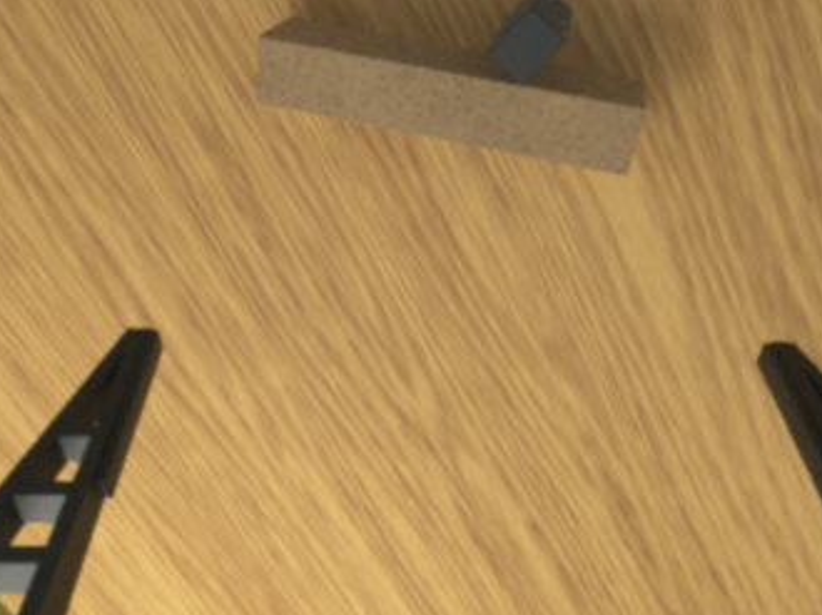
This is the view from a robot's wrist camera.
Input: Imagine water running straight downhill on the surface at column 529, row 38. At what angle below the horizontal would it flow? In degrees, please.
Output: 0°
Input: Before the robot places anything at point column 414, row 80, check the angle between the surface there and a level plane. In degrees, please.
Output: 1°
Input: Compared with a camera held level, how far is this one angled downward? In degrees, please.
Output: 58°
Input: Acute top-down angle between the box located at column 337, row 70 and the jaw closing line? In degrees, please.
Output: 6°
